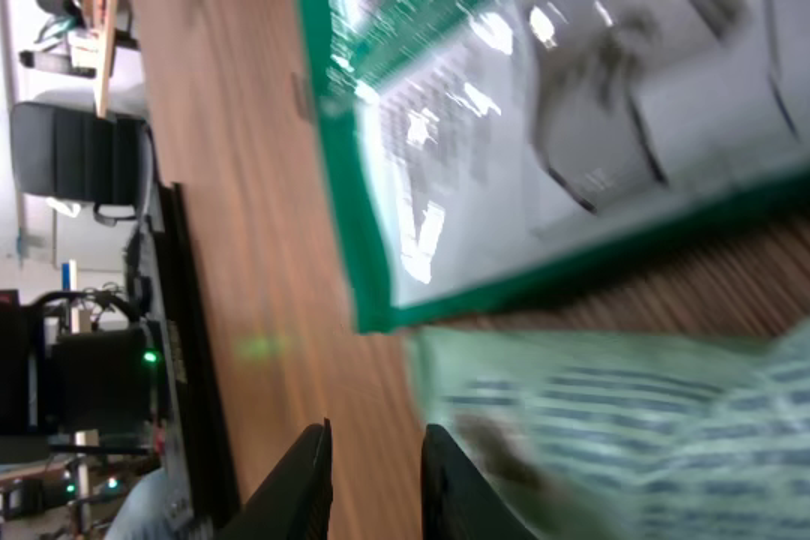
left or right the pale green packet located at 689,437: right
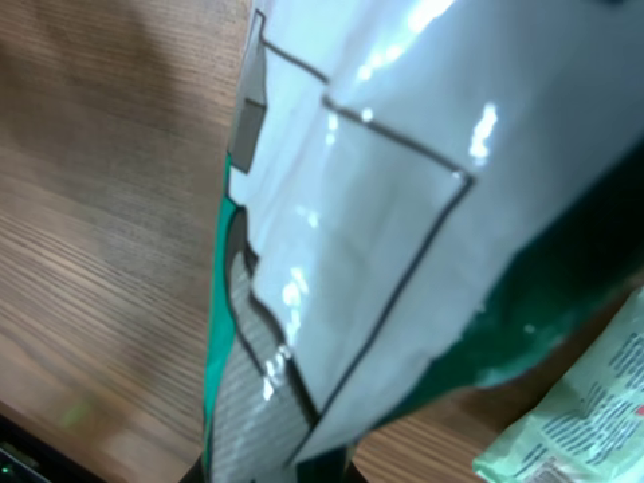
left or right the green packet located at 615,428: right
